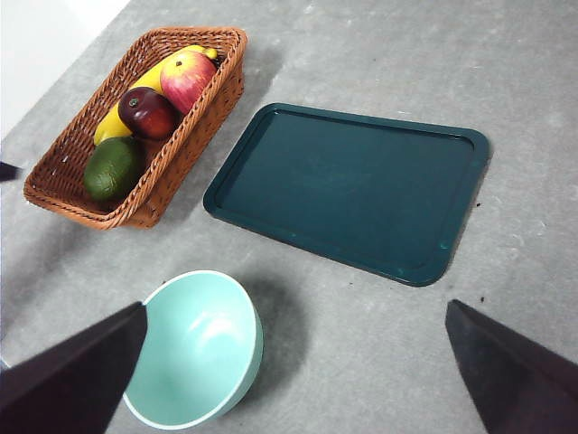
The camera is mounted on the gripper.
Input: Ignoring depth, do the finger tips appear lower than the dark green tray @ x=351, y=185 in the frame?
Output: yes
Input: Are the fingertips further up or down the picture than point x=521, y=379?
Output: up
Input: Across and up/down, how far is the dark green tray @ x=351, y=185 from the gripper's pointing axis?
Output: 55 mm to the right, 46 mm down
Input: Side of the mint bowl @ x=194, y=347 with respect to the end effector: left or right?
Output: left
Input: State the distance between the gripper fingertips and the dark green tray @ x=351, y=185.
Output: around 290 mm
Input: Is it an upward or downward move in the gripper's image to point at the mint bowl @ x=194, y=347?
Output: down
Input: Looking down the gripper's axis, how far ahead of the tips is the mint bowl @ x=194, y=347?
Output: around 196 mm
